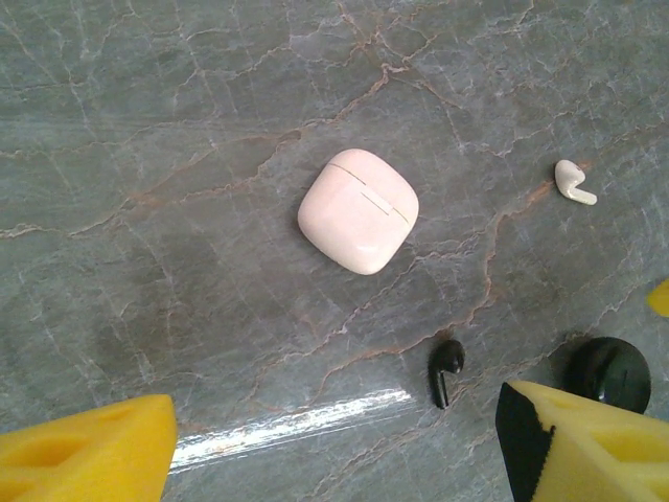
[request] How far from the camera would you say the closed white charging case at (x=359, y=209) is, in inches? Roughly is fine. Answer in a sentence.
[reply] The camera is separated from the closed white charging case at (x=359, y=209) by 6 inches.
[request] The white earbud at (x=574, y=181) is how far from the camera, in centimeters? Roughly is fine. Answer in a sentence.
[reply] The distance between the lens and the white earbud at (x=574, y=181) is 22 centimeters.
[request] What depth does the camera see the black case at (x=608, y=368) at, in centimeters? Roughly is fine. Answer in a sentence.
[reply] The range from the camera to the black case at (x=608, y=368) is 21 centimeters.
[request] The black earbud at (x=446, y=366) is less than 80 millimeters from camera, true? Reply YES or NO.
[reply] NO
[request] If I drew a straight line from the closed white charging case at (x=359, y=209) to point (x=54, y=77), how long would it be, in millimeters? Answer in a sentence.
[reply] A string stretched from the closed white charging case at (x=359, y=209) to point (x=54, y=77) would measure 121 millimeters.
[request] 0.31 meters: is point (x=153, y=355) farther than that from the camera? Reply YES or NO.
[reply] NO
